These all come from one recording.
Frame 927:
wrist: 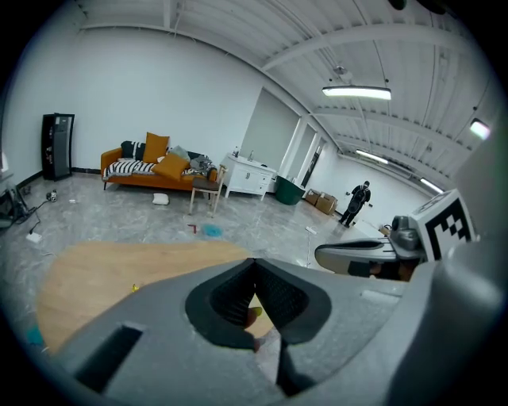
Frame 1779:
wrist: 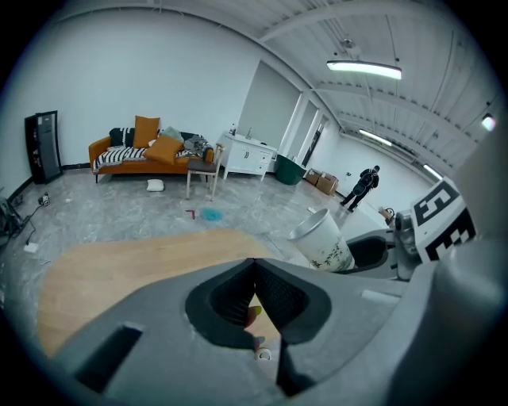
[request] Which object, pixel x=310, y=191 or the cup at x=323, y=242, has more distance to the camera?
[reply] pixel x=310, y=191
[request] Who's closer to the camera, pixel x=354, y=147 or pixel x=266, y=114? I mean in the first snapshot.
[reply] pixel x=266, y=114
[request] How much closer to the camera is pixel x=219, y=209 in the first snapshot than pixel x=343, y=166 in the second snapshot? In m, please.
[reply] 2.64 m
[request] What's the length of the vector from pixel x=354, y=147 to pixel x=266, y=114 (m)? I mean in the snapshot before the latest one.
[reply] 3.81 m
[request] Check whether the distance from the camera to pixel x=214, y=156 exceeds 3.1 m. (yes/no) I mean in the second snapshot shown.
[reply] no
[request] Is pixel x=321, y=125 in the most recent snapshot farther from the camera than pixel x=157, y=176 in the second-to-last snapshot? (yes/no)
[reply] yes
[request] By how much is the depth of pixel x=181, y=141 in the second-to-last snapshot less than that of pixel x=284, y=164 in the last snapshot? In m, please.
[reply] 1.08 m
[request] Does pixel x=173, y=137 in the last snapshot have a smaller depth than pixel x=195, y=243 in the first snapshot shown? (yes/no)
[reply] no
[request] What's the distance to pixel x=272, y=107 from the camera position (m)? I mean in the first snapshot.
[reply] 2.43 m
